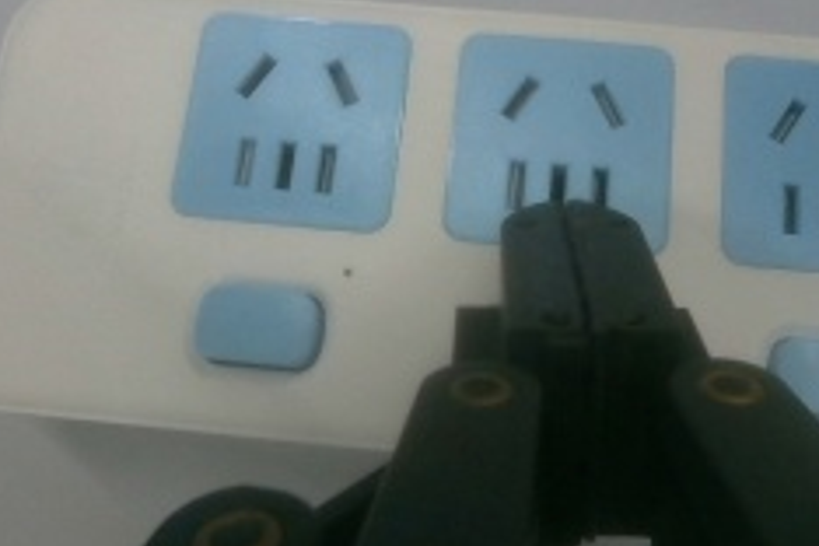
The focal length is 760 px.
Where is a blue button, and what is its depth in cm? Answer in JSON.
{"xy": [257, 327], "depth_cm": 10.6}
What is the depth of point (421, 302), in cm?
10.9
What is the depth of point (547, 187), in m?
0.12
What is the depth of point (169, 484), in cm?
13.8
